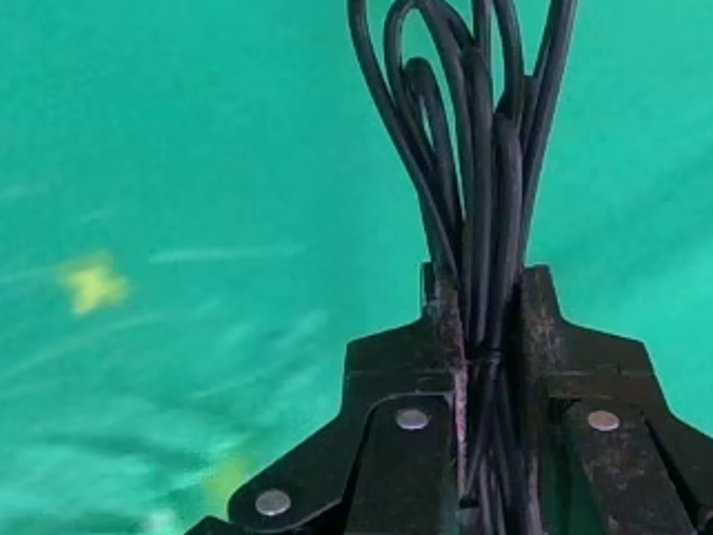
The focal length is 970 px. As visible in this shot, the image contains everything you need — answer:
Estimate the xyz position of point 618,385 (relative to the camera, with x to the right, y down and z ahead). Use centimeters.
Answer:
(3.3, 1.5, 12.1)

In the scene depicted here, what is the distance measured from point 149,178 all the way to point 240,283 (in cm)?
3.6

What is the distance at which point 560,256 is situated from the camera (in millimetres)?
279

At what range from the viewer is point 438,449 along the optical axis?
10.8 centimetres

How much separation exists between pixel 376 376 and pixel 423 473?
0.024m

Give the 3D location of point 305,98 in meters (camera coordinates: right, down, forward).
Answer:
(-0.014, -0.047, 0.272)

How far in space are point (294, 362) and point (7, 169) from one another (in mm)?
87

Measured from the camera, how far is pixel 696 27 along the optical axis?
304mm

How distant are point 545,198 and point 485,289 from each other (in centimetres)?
14.1

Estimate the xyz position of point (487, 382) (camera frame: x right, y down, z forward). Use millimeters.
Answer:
(20, 18, 146)

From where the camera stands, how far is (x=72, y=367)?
0.804 feet

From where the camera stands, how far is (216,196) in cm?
26.1

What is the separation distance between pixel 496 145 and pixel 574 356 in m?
0.036

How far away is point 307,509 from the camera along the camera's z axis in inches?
3.94

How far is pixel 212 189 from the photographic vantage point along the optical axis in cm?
26.1

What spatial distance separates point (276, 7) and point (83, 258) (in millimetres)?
88

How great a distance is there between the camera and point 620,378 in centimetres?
12.3

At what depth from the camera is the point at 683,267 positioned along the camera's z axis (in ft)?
0.942
